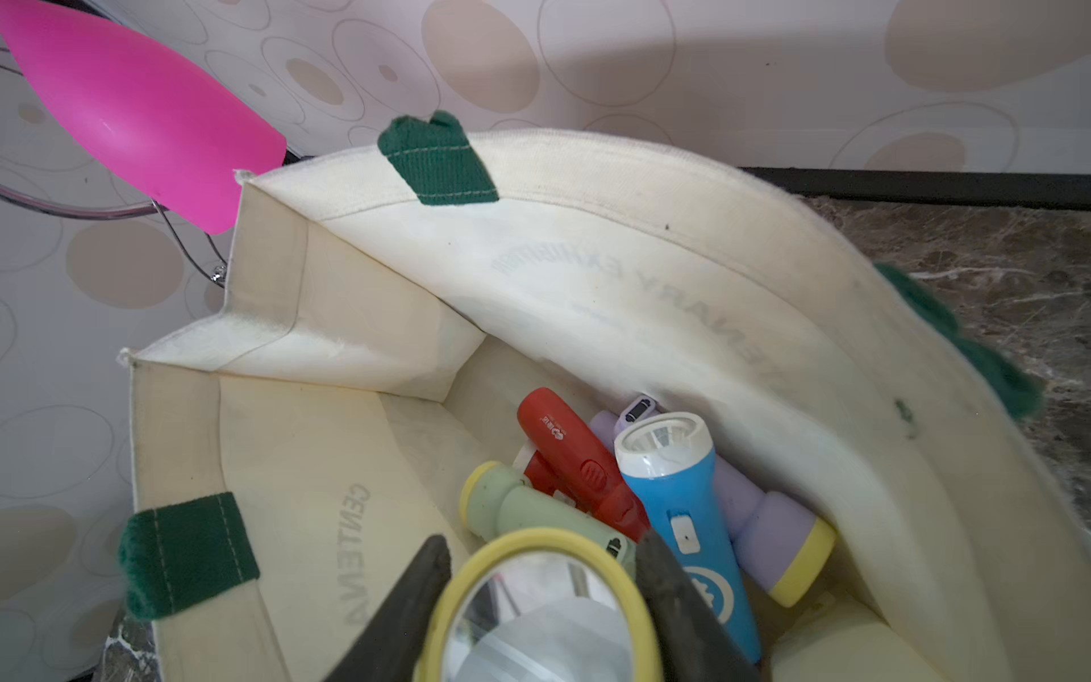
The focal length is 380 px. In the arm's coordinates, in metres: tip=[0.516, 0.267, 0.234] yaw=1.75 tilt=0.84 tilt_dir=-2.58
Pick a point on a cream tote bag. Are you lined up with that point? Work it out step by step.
Cream tote bag: at (649, 283)
Where the gripper would land if lowered straight down: (637, 505)
Offset right in the picture: about 0.025 m
Offset up in the picture: about 0.086 m
Picture right, in the arm's axes = (cos(yaw), sin(yaw)) = (cos(1.75), sin(1.75)) = (-0.178, 0.984)
Picture up, in the arm's axes = (-sin(yaw), cos(yaw)) = (-0.984, -0.178)
Move = offset right * picture right + offset up * picture up = 0.025 * (-0.178, 0.984) + 0.086 * (-0.984, -0.178) = (-0.089, 0.009) m
Target = tip + move = (0.516, 0.267) + (-0.089, 0.009) = (0.427, 0.276) m
Distance to move = sqrt((-0.089)^2 + 0.009^2) = 0.089 m
Lined up (within 0.02 m)? 0.089 >= 0.02, so no
